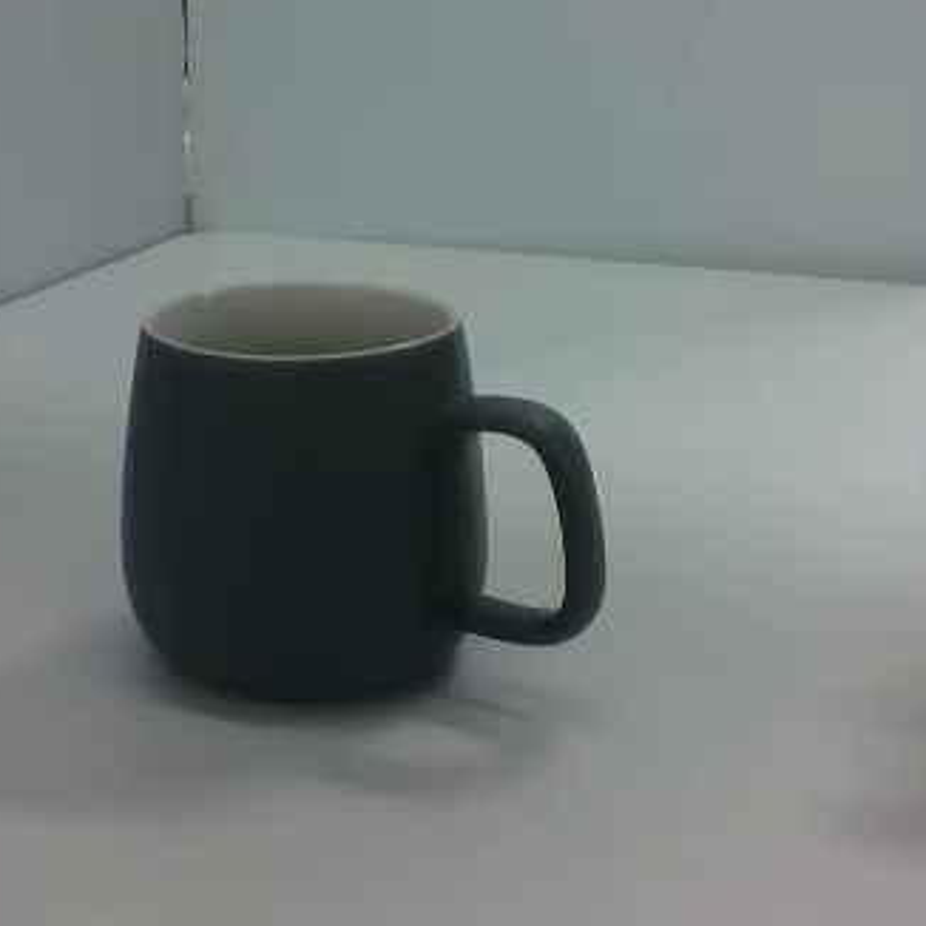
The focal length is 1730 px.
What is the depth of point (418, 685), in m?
0.41
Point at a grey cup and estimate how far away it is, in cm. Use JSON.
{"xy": [305, 487], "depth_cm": 38.2}
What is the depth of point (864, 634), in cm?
43.0
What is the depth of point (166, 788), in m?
0.37
